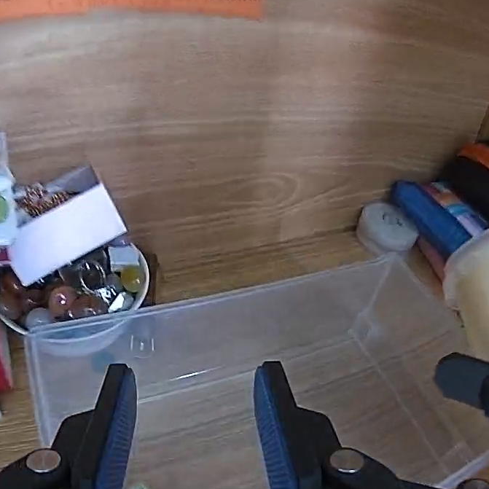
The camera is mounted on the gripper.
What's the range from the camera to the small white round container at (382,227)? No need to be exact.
424 mm
